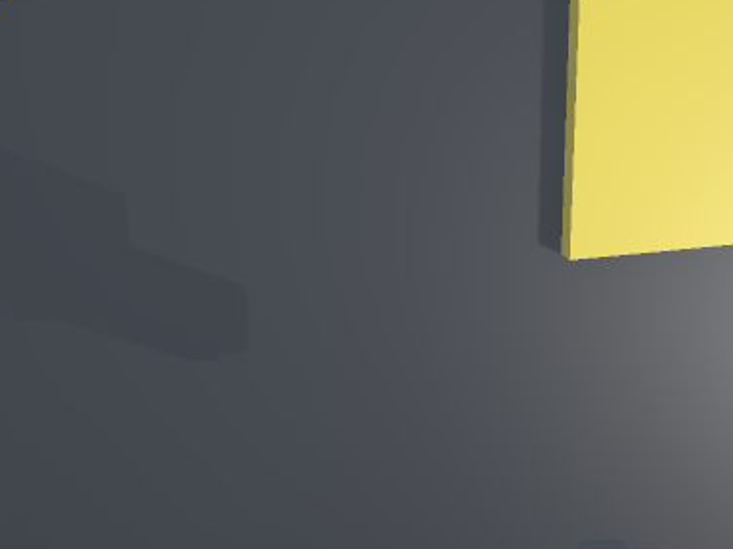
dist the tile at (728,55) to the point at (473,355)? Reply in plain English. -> The Euclidean distance from the tile at (728,55) to the point at (473,355) measures 2.9 inches.
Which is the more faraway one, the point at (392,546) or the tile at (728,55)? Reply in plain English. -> For the point at (392,546) versus the tile at (728,55), the deeper object is the point at (392,546).
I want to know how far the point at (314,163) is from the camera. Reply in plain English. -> The camera depth at the point at (314,163) is 6.2 inches.
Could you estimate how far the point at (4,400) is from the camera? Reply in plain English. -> The range from the camera to the point at (4,400) is 6.4 inches.
